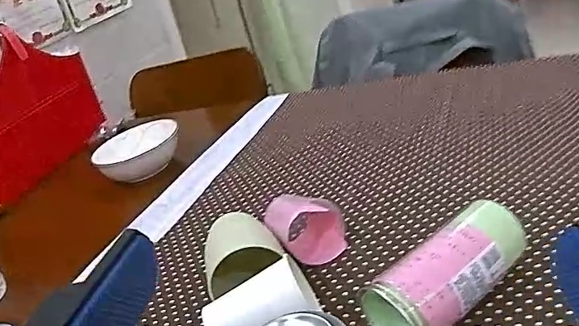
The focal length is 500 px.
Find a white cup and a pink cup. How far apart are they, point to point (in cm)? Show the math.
White cup: at (258, 307), depth ≈ 35.4 cm
Pink cup: at (310, 230), depth ≈ 46.9 cm
Difference in the image plane ≈ 4.4 cm
Depth difference = 46.9 − 35.4 = 11.5 cm
Straight-line distance = √(difference in the image plane² + depth difference²) = √(4.4² + 11.5²) = 12.3 cm
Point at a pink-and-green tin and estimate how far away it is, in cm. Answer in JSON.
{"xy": [447, 278], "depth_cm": 33.3}
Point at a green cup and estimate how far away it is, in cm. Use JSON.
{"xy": [238, 254], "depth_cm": 39.9}
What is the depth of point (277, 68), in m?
2.67
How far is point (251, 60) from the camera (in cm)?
116.3
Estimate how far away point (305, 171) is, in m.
0.67
